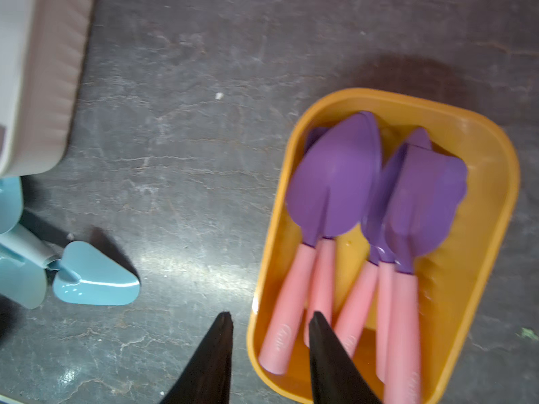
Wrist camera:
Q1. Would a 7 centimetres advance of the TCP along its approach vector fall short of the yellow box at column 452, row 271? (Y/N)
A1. Y

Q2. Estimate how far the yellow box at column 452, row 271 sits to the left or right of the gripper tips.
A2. 15.7 centimetres to the right

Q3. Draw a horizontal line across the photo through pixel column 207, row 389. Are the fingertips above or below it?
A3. above

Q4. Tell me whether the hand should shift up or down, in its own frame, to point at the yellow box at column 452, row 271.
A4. down

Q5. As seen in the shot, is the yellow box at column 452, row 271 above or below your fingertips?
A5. above

